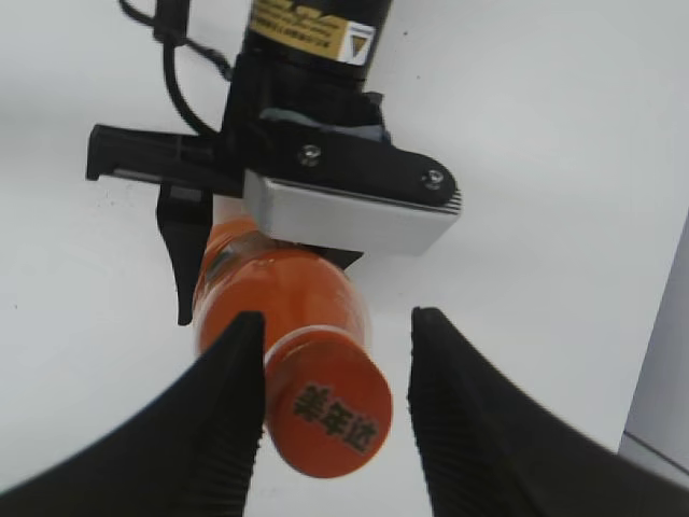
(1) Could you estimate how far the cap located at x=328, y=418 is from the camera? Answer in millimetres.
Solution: 121
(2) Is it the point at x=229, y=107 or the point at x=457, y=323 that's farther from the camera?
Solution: point at x=457, y=323
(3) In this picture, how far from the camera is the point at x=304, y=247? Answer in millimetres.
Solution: 194
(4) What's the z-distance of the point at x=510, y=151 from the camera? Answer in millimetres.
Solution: 406
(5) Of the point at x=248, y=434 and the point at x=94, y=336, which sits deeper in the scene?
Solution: point at x=94, y=336
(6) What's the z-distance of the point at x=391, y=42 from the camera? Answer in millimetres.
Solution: 362
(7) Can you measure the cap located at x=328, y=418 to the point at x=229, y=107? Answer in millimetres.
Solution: 138
